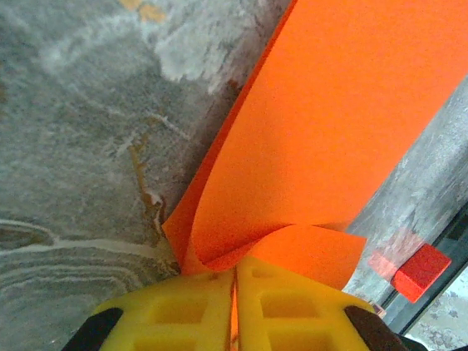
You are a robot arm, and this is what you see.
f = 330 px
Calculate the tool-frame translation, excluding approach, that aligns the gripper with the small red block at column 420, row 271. right by 206 millimeters, down by 194 millimeters
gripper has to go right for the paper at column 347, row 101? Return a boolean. true
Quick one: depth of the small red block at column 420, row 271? about 348 millimeters
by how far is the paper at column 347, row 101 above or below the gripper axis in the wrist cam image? up by 48 millimeters
